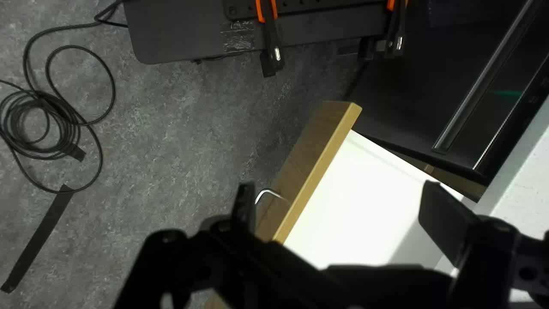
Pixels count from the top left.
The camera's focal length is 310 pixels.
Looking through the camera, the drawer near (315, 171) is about 42.7 cm away.
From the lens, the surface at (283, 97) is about 124.1 cm away.
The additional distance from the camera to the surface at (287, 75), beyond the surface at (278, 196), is 73.4 cm.
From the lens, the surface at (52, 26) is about 108.9 cm away.
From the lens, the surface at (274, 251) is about 9.4 cm away.
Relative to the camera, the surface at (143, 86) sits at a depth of 116.5 cm.
